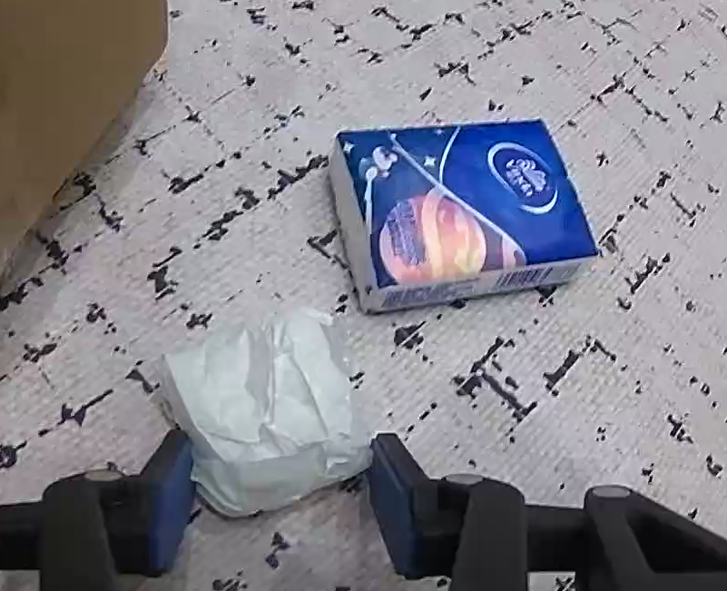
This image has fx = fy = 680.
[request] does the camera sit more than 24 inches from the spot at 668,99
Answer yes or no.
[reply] no
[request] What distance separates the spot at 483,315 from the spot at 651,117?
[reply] roughly 5.0 inches
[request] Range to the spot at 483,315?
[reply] I'd estimate 7.8 inches.
